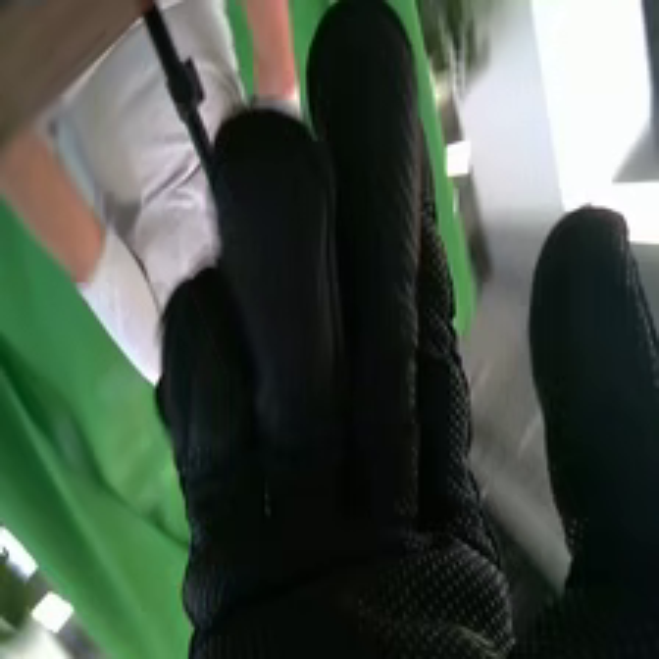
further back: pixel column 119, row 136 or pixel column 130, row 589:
pixel column 130, row 589
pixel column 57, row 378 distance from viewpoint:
1097 mm
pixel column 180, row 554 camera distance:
1252 mm
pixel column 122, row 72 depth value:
680 mm
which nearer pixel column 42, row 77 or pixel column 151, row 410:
pixel column 42, row 77
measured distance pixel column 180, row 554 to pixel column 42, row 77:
1145 mm
